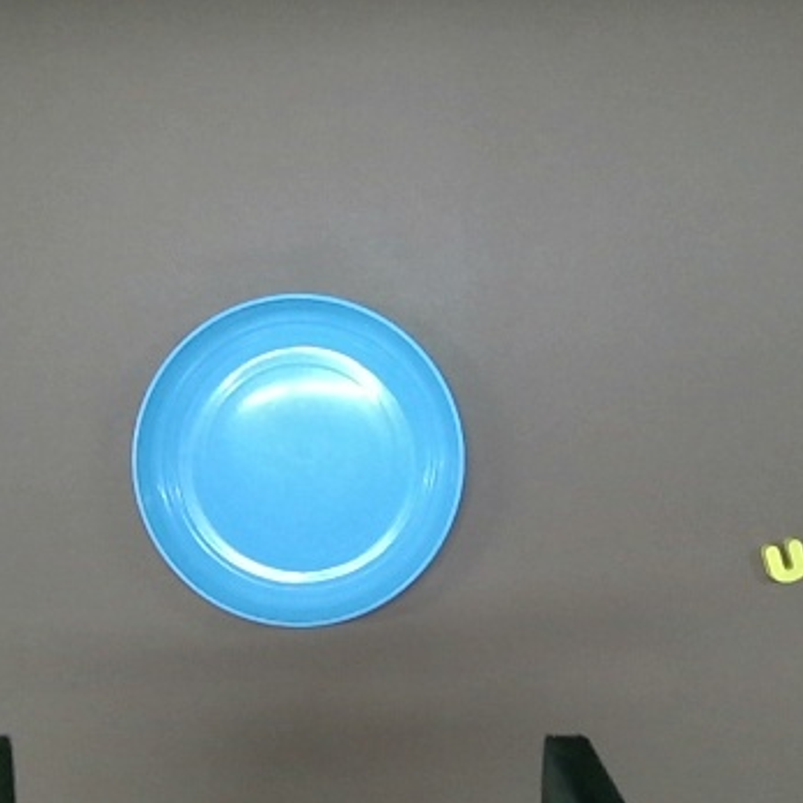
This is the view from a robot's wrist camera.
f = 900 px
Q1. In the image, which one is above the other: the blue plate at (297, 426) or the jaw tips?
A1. In the image, the blue plate at (297, 426) is above the jaw tips.

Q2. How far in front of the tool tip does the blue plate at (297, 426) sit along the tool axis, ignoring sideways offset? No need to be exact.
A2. The approach-axis offset between the TCP and the blue plate at (297, 426) is 15 inches.

